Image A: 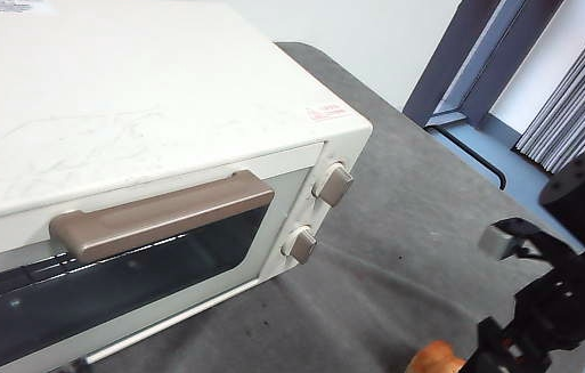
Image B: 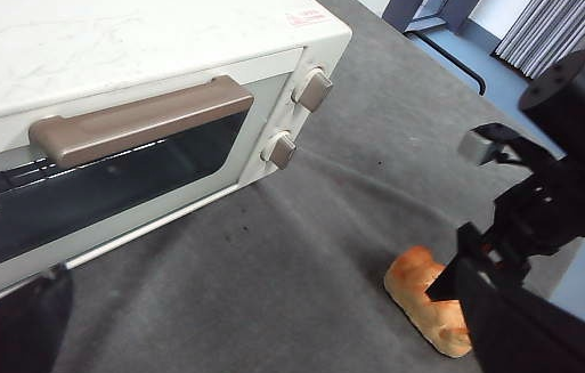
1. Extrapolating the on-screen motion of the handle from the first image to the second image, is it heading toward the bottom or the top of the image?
The top
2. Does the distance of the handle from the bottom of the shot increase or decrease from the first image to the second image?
Increase
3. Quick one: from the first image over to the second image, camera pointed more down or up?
Down
